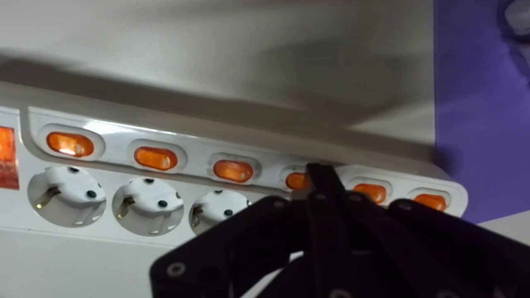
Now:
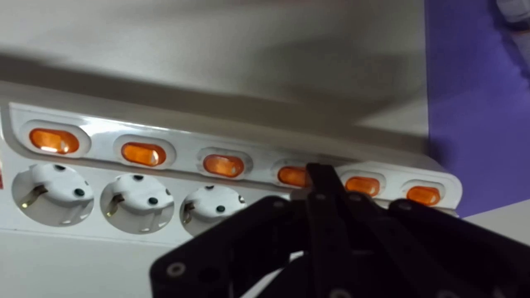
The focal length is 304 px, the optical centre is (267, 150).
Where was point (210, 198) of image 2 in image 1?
[219, 201]
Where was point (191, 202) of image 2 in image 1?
[200, 205]
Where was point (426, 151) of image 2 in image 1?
[433, 159]
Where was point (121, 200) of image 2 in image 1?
[131, 202]
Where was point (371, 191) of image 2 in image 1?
[377, 198]
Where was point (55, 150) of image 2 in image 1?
[71, 153]
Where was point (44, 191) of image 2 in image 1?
[58, 192]
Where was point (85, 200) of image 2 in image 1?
[96, 201]
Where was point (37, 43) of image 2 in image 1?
[54, 49]
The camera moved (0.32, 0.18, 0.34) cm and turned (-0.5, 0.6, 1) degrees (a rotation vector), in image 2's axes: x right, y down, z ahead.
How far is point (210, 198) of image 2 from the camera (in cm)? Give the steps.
Same point in image 1: (219, 201)
Lens distortion: small
With the camera's turn undone = (219, 201) rotated by (0.5, -0.6, -1) degrees = (217, 199)
Disparity in x = 217 − 210 = 7 px, too small to triangulate
Depth by eye ≈ 18.9 cm
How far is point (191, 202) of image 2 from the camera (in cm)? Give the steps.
Same point in image 1: (200, 205)
Lens distortion: small
With the camera's turn undone = (200, 205) rotated by (0.5, -0.6, -1) degrees = (198, 204)
Disparity in x = 198 − 191 = 7 px, too small to triangulate
Depth by eye ≈ 18.9 cm
